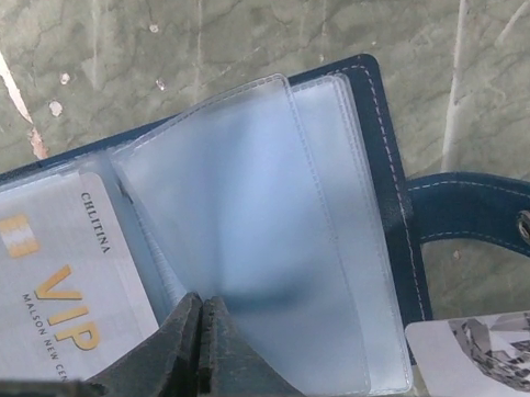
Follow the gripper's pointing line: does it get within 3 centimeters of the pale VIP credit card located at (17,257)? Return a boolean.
False

